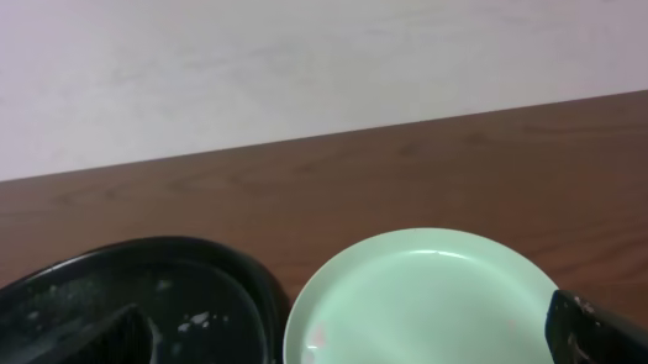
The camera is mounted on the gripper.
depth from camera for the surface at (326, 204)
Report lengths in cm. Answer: about 45.9 cm
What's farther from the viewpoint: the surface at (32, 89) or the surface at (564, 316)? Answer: the surface at (32, 89)
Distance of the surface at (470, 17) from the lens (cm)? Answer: about 52.2 cm
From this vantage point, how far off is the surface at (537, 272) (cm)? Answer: about 27.0 cm
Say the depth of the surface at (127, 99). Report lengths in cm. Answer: about 63.9 cm
